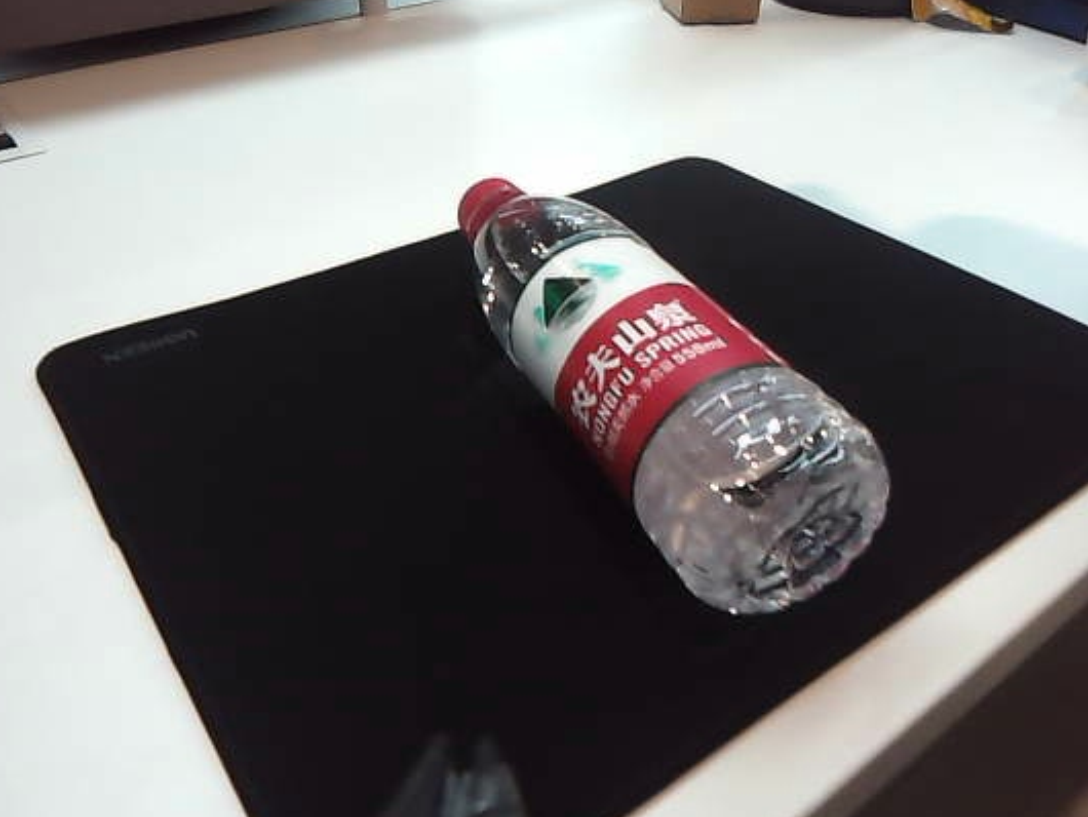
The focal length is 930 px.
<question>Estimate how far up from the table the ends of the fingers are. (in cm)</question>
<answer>Approximately 12.1 cm</answer>
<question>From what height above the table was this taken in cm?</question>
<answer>Approximately 20.8 cm</answer>
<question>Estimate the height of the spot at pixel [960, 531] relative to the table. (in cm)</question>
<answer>Approximately 0.0 cm</answer>
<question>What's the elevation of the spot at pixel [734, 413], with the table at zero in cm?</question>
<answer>Approximately 6.1 cm</answer>
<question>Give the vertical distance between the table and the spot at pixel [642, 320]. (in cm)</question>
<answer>Approximately 6.3 cm</answer>
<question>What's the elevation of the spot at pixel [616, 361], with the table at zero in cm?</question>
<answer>Approximately 5.6 cm</answer>
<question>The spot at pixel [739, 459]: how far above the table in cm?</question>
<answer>Approximately 5.6 cm</answer>
